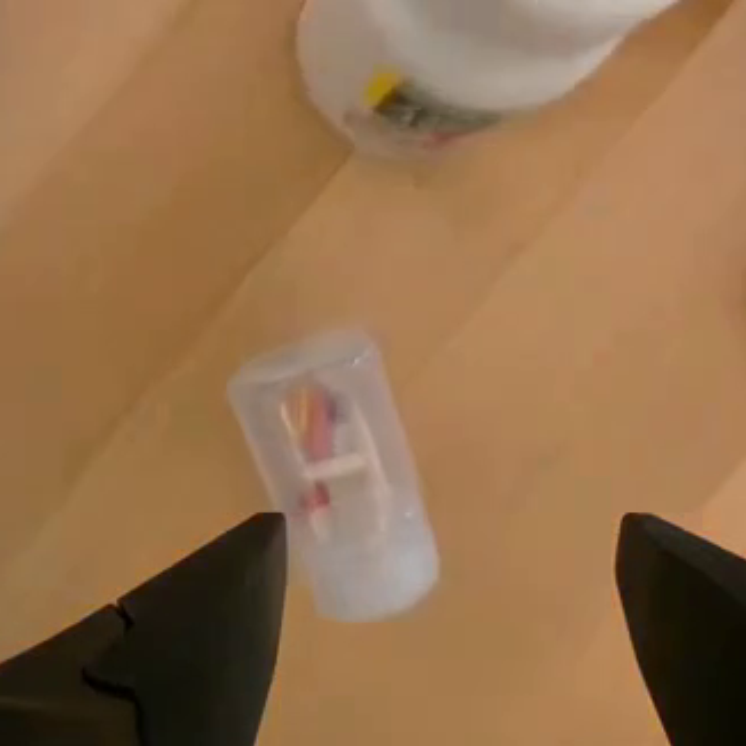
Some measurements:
<question>In the approach direction, what's the distance between the fingertips and the white bottle @ (x=424, y=67)?</question>
<answer>2.8 centimeters or so.</answer>
<question>Aligning with the white bottle @ (x=424, y=67). Lateral correction? Vertical correction?</question>
<answer>0.1 centimeters left and 6.7 centimeters up.</answer>
